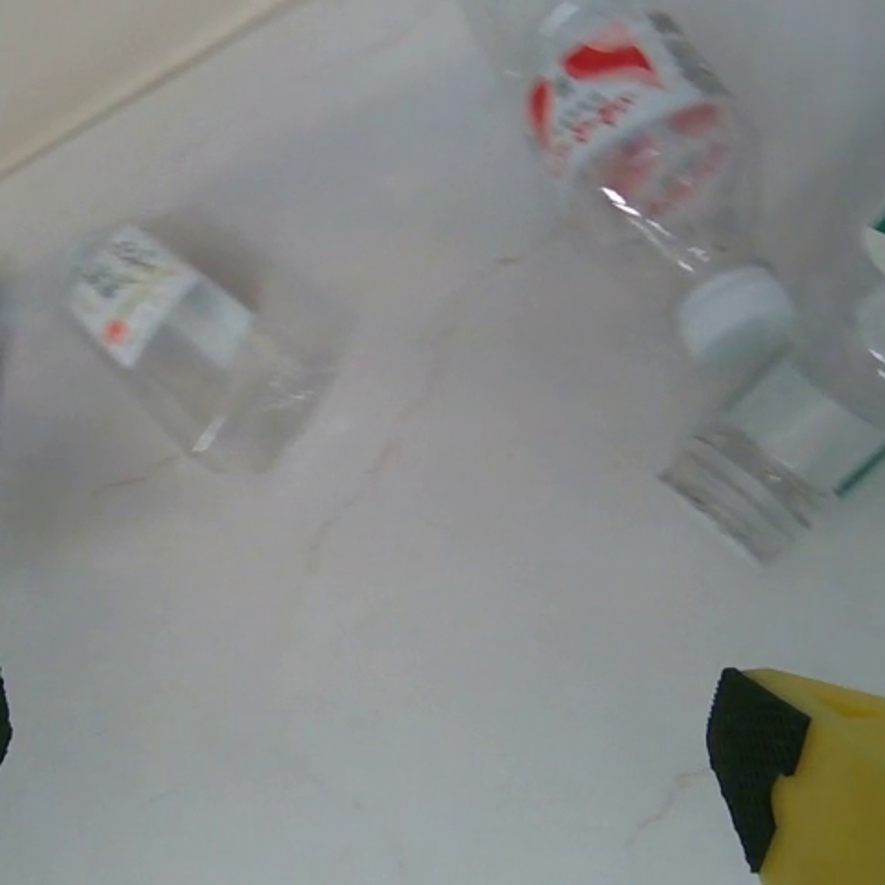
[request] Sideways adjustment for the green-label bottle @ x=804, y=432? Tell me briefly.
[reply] 4.9 inches to the right.
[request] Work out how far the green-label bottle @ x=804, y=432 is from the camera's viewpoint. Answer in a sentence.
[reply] The depth is 7.8 inches.
